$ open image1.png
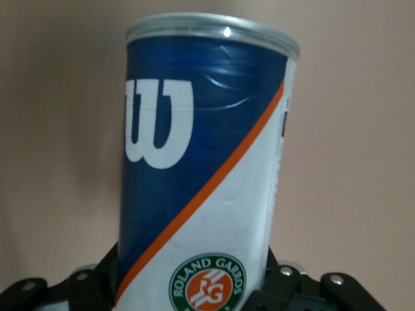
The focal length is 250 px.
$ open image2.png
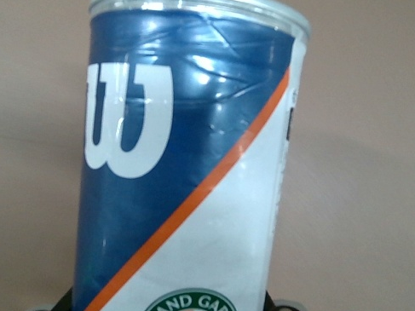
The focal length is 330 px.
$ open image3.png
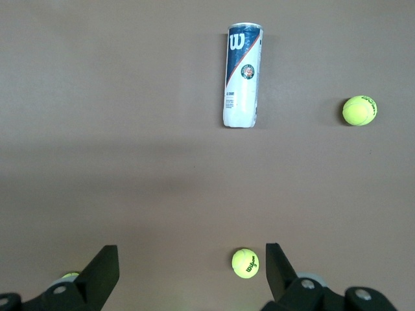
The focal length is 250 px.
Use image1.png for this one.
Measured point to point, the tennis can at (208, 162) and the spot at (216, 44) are 40 millimetres apart.
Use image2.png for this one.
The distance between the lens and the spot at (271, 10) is 93 millimetres.
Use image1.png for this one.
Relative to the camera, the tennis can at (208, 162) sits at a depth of 88 millimetres.
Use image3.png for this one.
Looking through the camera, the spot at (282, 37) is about 570 millimetres away.
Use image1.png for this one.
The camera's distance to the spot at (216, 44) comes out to 83 millimetres.
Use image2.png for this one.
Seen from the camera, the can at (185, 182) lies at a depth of 94 millimetres.
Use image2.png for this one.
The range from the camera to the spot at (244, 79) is 93 millimetres.
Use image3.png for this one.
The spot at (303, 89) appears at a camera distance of 588 millimetres.
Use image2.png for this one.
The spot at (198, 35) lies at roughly 89 millimetres from the camera.
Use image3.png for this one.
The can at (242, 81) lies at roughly 516 millimetres from the camera.
